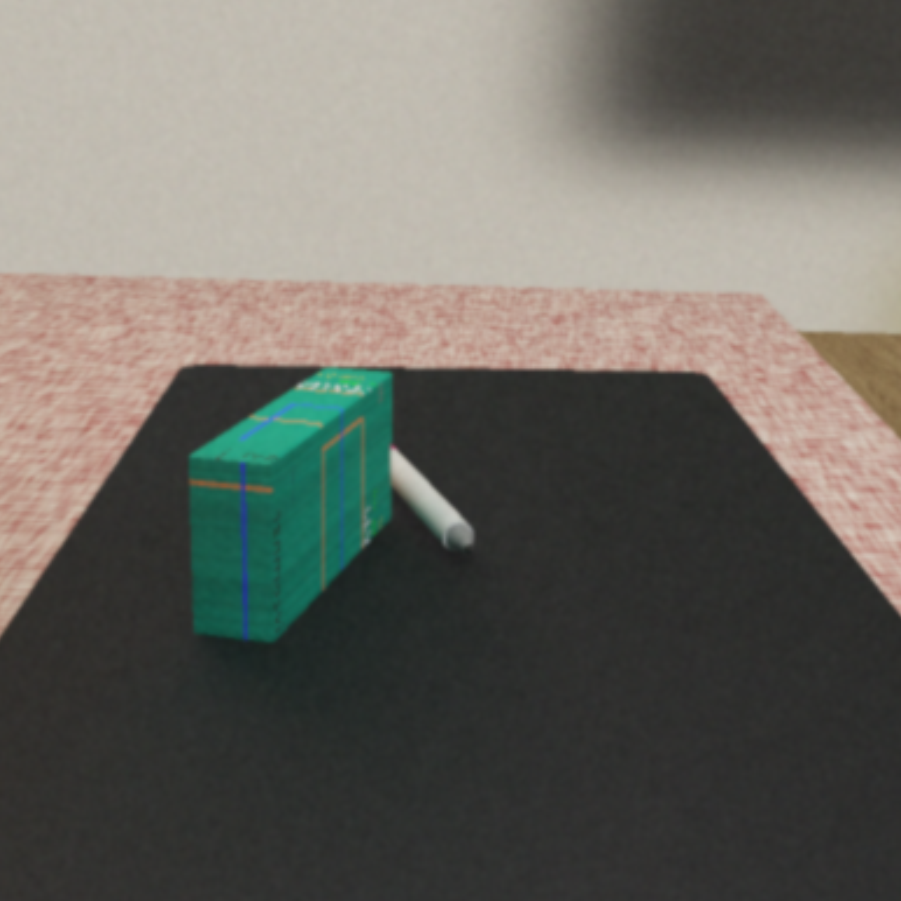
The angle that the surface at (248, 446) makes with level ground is 1°.
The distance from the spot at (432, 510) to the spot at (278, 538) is 94 millimetres.
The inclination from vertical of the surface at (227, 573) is 0°.
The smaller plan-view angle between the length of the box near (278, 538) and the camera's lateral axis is 75°.
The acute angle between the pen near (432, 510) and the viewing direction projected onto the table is 18°.
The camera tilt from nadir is 73°.
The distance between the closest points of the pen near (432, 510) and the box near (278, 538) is 8 millimetres.
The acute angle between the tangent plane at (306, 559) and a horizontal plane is 90°.
